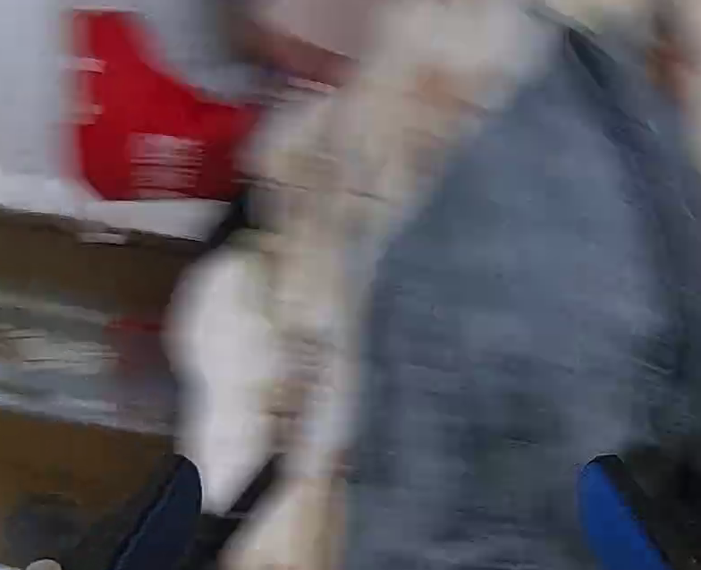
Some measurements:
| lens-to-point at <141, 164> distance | 88.2 centimeters. |
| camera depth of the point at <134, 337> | 147.7 centimeters. |
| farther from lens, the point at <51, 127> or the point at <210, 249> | The point at <51, 127>. |
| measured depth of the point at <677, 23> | 14.9 centimeters. |
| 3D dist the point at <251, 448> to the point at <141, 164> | 51.4 centimeters. |
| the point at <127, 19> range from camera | 85.9 centimeters. |
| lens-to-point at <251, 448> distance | 71.3 centimeters. |
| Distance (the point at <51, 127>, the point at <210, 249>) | 72.3 centimeters. |
